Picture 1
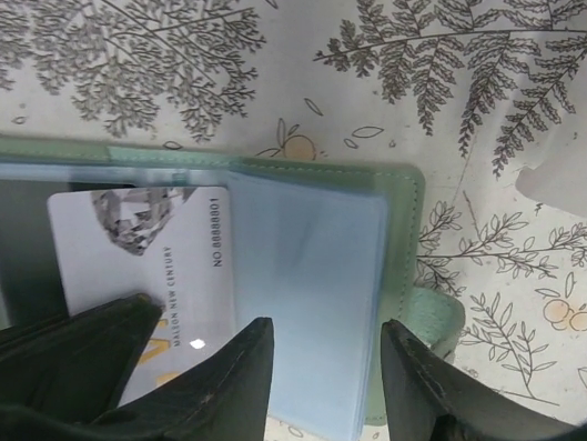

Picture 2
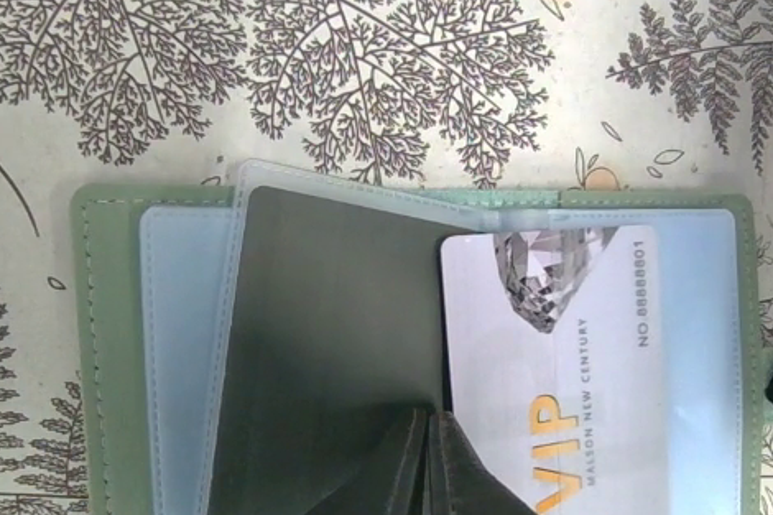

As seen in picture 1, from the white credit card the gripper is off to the right.
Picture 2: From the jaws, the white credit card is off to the right as seen in the photo.
